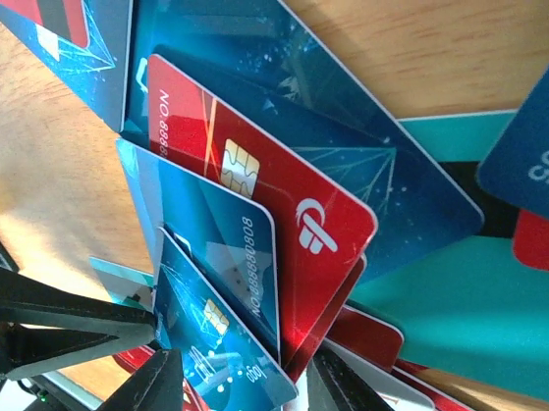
To tow the red VIP card near (536, 235) over to the blue credit card near (231, 370), which way should the robot drag it, left or right? left
Moving leftward in the image from the blue credit card near (231, 370), is the gripper heading away from or toward the red VIP card near (536, 235)? away from
